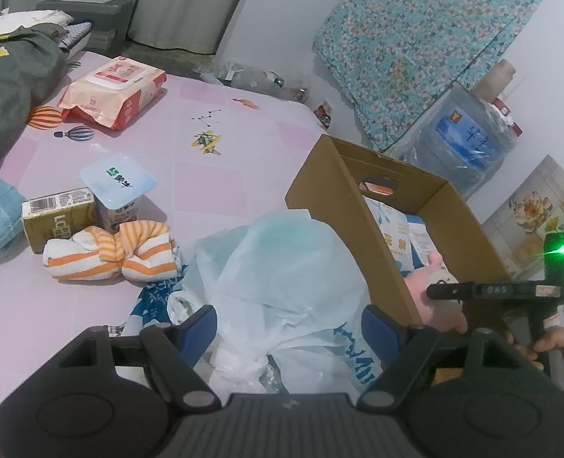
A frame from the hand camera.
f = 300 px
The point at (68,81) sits 38.6 cm from the camera.
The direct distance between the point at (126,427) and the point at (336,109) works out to 181.3 cm.
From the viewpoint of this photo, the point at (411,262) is 43.3 cm away.
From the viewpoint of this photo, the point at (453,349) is 8.0 cm away.
